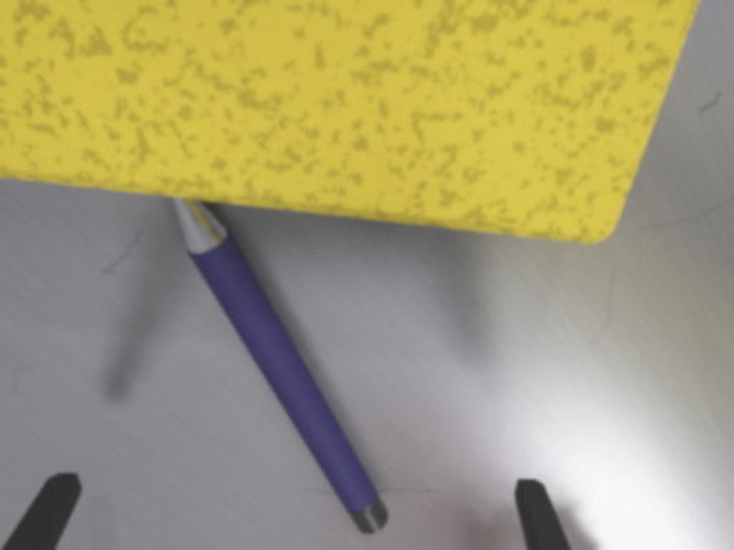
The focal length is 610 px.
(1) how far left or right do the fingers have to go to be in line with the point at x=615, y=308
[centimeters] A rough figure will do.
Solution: The lateral move that lines the hand up with the point at x=615, y=308 is 6 centimetres right.
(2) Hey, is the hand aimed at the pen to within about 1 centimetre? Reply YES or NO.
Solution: NO
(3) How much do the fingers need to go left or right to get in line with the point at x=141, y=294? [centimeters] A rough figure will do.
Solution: The off-center distance of the point at x=141, y=294 from the gripper centerline is 3 centimetres left.
